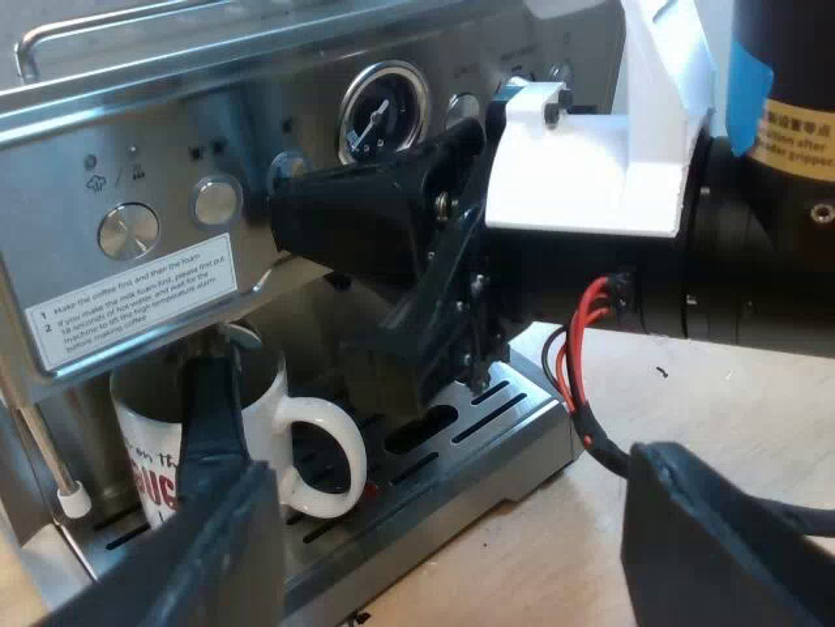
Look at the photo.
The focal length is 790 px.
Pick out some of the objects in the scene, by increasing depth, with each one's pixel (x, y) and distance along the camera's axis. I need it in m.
1. silver espresso machine: [142, 148], 0.235 m
2. white mug: [145, 392], 0.364 m

